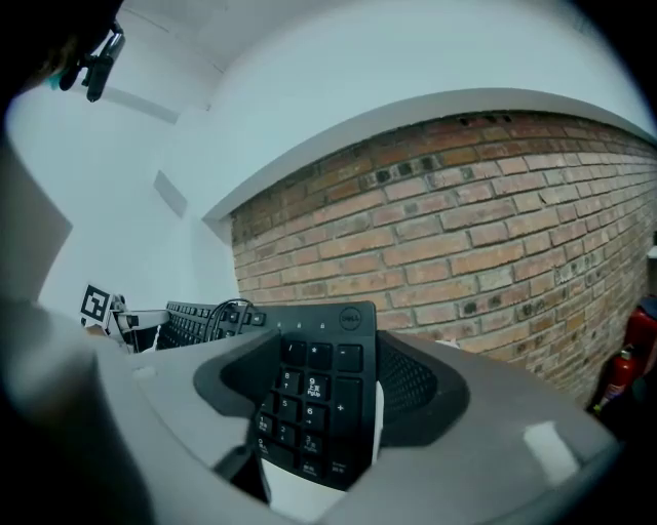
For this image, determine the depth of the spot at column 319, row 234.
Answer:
About 498mm
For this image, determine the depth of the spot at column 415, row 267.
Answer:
About 377mm
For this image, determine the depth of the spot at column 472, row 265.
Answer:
About 311mm
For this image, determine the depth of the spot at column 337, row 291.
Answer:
About 472mm
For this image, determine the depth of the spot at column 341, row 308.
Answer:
About 90mm
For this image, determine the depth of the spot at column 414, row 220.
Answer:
About 377mm
